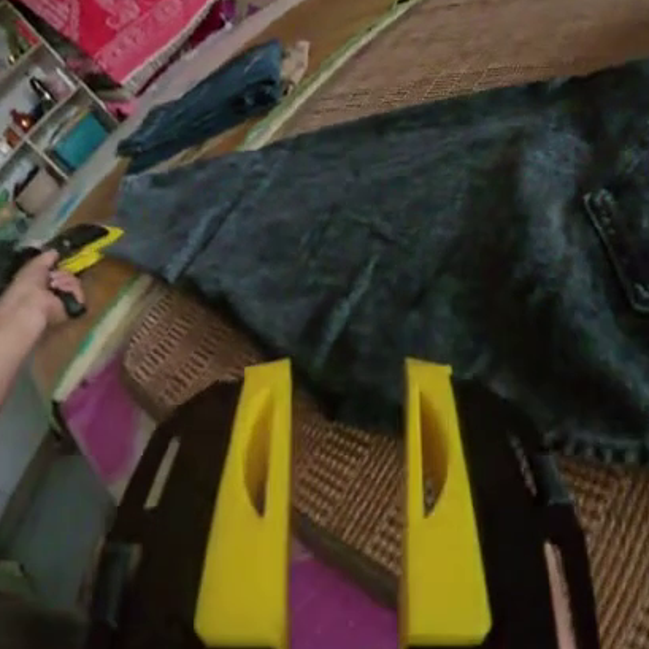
> Where along the depth axis is the spot at pixel <227, 30>, counting from the camera? Roughly is fine. Tell me briefly.
2.44m from the camera.
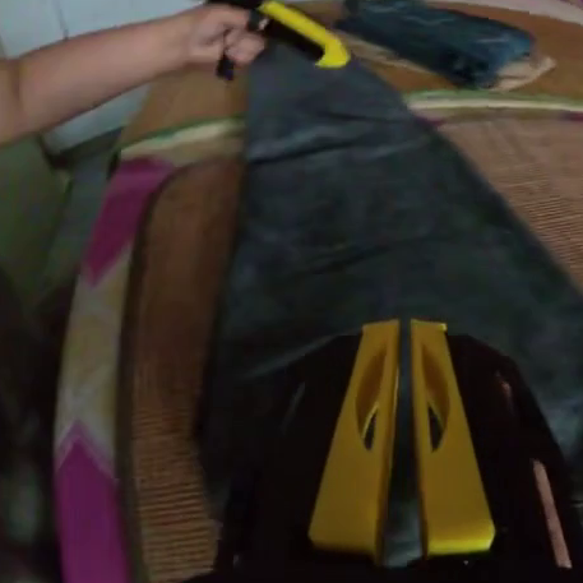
> Where along the depth axis is the spot at pixel <533, 137>, counting from the camera? Roughly is fine. Tell me briefly.
0.43m from the camera.
